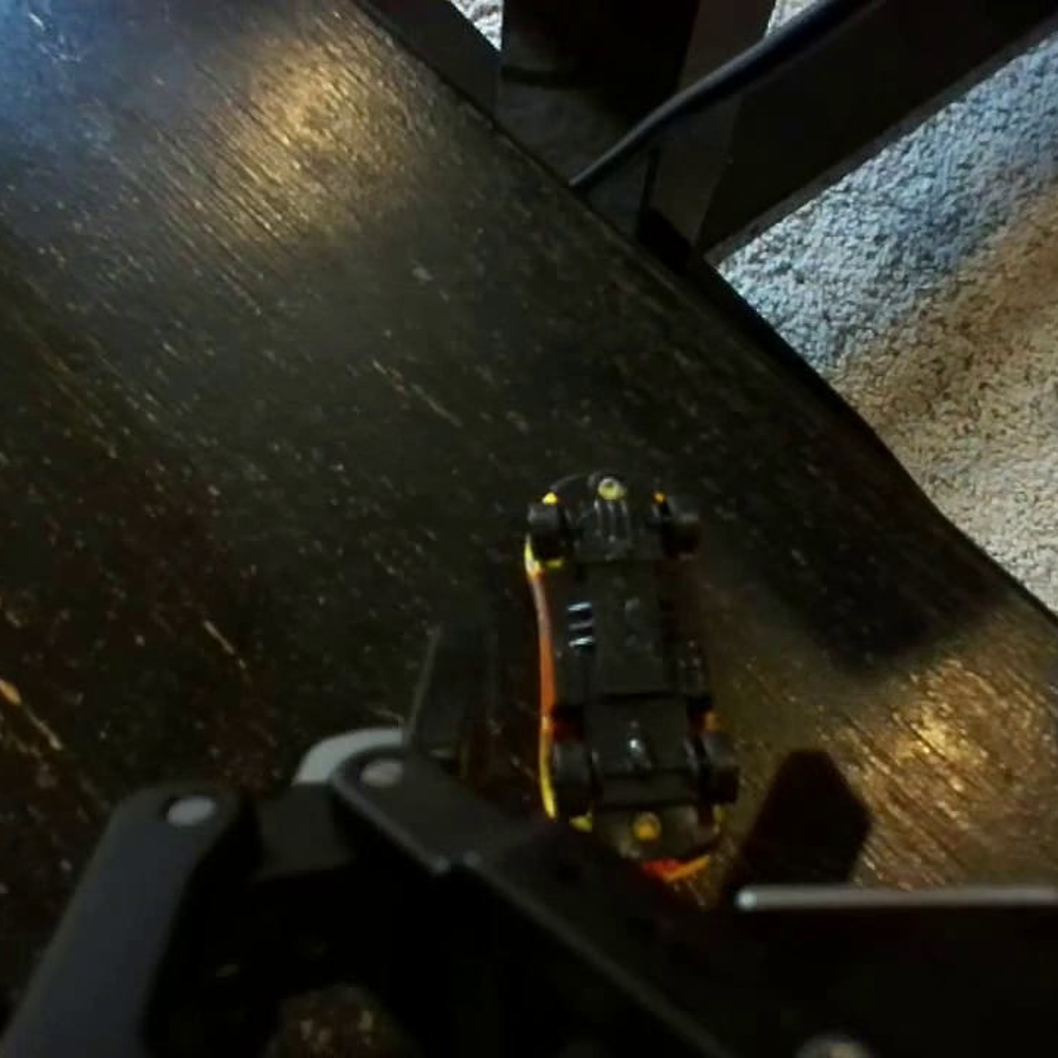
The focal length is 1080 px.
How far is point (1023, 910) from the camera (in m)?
0.10
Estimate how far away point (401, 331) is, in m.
0.22
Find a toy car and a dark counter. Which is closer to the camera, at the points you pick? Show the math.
Toy car: at (631, 661), depth ~ 18.1 cm
Dark counter: at (115, 368), depth ~ 21.0 cm
Depths: 18.1 < 21.0
Closer: toy car
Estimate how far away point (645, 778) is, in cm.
17.3
